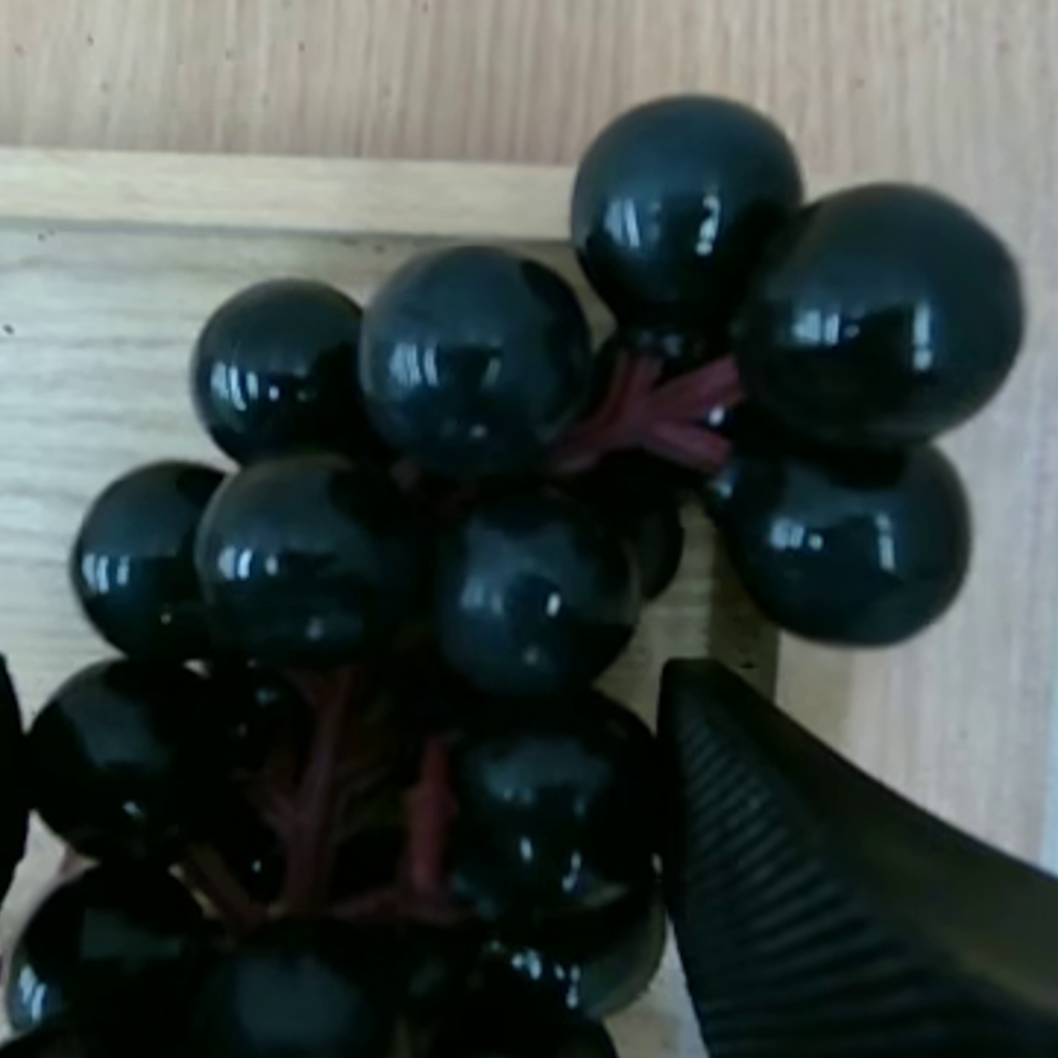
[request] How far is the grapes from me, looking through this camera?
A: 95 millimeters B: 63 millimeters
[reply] A
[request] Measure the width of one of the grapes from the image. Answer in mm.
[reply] 18 millimeters
